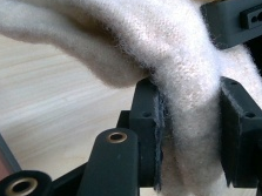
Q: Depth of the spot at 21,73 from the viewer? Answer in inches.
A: 12.2 in
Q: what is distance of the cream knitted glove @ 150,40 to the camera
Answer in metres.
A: 0.085 m
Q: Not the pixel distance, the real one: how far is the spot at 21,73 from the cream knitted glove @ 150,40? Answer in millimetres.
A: 261 mm
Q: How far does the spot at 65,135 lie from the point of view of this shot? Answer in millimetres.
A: 295 mm
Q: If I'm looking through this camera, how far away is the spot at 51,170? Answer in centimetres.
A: 27.1 cm
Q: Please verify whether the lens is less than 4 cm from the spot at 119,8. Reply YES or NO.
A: NO
